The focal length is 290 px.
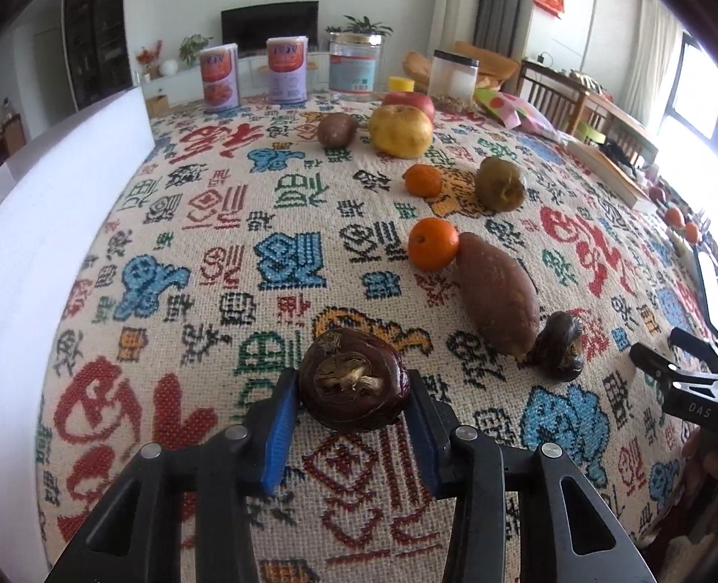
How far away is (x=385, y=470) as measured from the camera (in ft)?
0.354

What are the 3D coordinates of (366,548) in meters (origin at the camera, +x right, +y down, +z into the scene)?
(0.004, 0.103, 0.085)

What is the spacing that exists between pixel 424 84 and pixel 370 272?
1917 millimetres

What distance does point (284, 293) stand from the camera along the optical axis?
16.2 cm

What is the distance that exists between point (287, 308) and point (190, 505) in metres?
0.113

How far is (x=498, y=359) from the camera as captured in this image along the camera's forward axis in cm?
14.5

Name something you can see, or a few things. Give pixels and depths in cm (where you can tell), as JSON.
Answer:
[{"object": "dark purple-brown round fruit", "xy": [353, 383], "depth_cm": 9.6}, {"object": "white-filled jar", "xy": [453, 79], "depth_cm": 39.7}, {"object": "sweet potato", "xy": [497, 295], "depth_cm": 13.2}, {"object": "glass jar", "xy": [356, 63]}, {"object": "white board", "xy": [42, 233]}, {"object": "small tangerine", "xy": [422, 179], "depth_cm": 22.3}]

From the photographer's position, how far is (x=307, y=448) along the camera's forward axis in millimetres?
112

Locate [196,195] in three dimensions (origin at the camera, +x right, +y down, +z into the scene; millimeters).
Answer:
(-141, -86, 220)

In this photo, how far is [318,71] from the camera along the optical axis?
202.1 cm

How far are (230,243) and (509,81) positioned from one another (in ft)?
8.403

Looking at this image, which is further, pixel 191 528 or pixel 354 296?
pixel 354 296

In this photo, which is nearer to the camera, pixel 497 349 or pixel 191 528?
pixel 191 528

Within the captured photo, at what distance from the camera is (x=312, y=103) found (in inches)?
15.44

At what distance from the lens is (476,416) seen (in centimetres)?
12.5

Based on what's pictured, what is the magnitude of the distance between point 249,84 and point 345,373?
2.839 m

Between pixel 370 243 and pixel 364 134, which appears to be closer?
pixel 370 243

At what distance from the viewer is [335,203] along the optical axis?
0.724 feet
